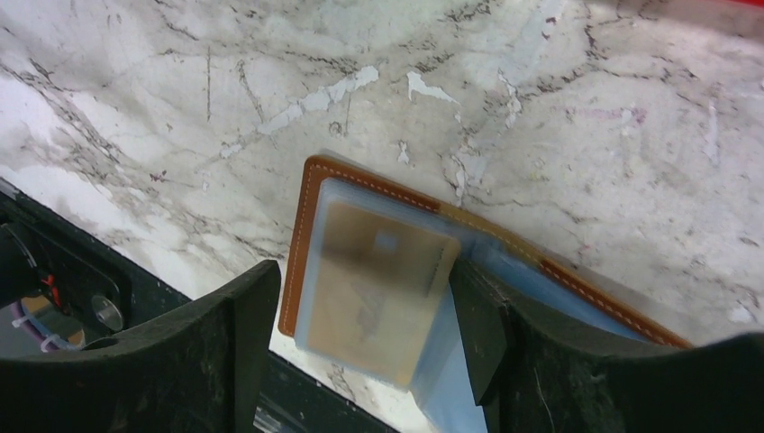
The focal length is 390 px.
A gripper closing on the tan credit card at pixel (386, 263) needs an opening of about 54 mm.
